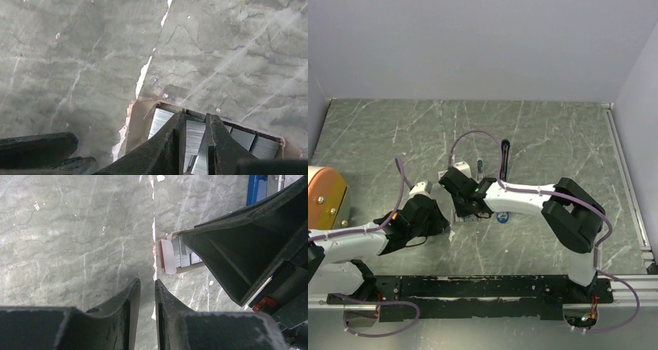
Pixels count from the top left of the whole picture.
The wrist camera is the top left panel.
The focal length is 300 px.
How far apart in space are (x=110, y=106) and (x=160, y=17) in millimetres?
57

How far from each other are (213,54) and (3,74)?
116 mm

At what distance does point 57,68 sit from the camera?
0.566 feet

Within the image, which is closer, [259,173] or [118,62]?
[259,173]

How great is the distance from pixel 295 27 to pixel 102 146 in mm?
124

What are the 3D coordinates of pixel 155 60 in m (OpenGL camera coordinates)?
(0.001, 0.014, -0.157)

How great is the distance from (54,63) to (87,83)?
0.020 meters

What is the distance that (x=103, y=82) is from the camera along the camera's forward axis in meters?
0.169

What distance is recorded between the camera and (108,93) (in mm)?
170

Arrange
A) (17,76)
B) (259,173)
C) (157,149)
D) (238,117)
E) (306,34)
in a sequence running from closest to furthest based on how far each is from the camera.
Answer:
1. (259,173)
2. (157,149)
3. (306,34)
4. (238,117)
5. (17,76)

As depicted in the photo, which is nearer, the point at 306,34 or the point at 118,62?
the point at 306,34

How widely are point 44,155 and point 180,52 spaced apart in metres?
0.087

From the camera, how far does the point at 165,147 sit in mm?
102

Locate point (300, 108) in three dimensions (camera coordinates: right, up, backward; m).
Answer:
(0.075, -0.011, -0.146)

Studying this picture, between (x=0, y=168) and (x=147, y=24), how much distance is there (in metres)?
0.093

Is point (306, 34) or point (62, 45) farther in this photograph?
point (62, 45)

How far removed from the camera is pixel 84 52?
0.166 metres

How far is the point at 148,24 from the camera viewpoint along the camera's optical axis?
0.498 feet

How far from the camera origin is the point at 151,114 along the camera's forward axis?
168mm

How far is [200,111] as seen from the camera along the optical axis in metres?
0.160

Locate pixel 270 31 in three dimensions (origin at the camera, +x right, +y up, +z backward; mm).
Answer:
(56, 27, -138)

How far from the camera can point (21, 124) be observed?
0.191m

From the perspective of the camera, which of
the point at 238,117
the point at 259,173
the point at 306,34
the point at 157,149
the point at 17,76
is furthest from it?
the point at 17,76
